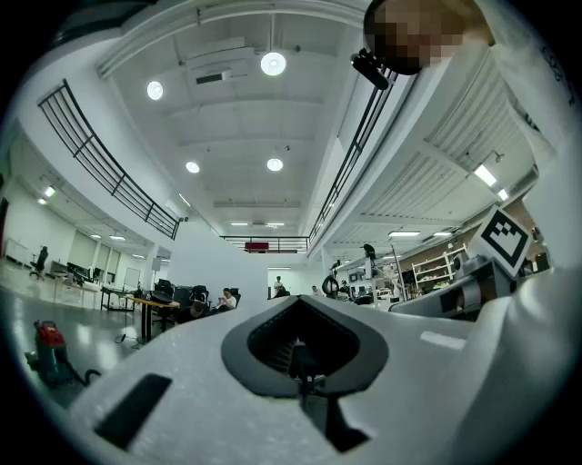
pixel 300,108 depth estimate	3.439 m
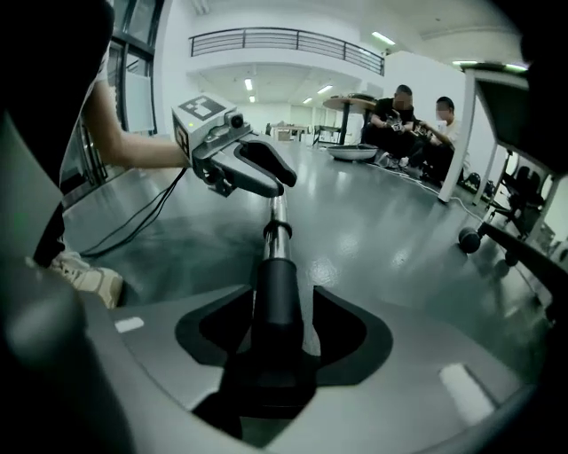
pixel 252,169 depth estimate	0.152 m
